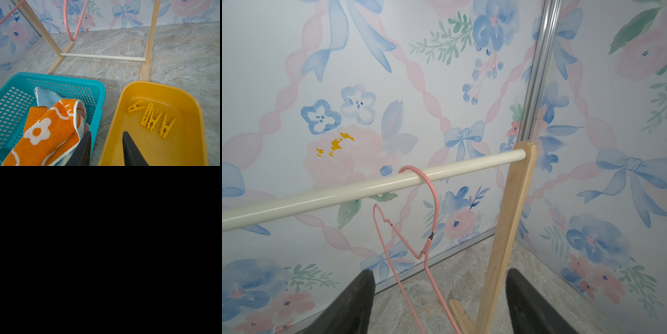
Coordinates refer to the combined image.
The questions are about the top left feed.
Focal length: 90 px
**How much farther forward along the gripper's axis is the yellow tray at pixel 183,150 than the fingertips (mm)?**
57 millimeters

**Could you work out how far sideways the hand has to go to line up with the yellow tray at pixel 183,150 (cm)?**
right by 16.0 centimeters

